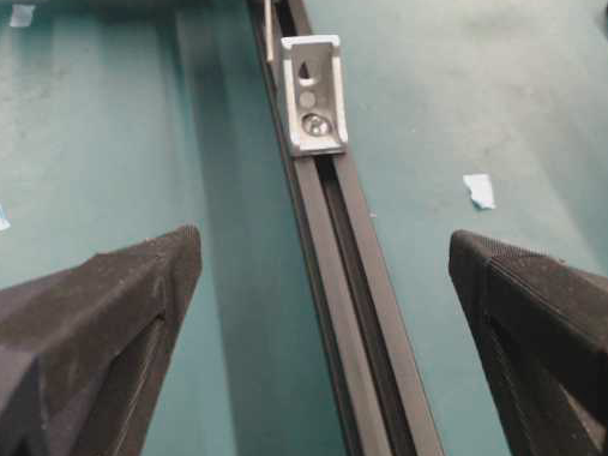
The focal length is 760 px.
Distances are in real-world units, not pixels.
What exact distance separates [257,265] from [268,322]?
0.92 inches

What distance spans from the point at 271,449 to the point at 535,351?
0.396 ft

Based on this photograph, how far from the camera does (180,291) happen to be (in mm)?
143

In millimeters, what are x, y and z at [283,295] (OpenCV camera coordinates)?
(-7, 23, 254)

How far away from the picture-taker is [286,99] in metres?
0.246

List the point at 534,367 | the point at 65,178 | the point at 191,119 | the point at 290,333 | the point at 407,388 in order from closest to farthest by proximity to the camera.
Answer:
the point at 534,367 < the point at 407,388 < the point at 290,333 < the point at 65,178 < the point at 191,119

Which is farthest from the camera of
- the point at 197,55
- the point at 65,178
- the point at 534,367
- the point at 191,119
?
the point at 197,55

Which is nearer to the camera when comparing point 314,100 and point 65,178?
point 314,100

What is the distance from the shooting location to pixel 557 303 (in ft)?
0.359

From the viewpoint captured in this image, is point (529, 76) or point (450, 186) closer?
point (450, 186)

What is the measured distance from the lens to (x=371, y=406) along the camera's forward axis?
0.627 feet

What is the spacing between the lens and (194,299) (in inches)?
9.85

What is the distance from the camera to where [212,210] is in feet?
0.907

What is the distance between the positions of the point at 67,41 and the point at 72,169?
3.21 inches

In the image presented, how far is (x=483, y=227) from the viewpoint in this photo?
282 mm

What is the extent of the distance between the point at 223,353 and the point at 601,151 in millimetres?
182

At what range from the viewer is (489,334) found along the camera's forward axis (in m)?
0.141

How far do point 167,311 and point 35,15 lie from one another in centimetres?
25.9

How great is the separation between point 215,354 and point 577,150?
0.577 feet

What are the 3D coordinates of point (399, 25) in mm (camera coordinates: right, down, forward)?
(46, -97, 365)

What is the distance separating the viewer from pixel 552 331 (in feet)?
0.350

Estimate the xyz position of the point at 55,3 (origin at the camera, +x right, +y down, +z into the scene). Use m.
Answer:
(-0.116, -0.105, 0.353)

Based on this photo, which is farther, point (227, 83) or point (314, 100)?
point (227, 83)
